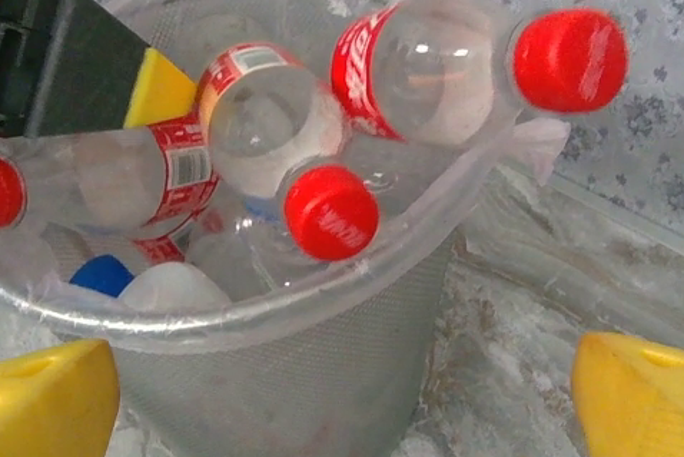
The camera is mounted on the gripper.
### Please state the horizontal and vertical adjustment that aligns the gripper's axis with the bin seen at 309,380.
left: 1.4 cm, down: 13.0 cm

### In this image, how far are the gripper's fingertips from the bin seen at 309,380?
17.5 cm

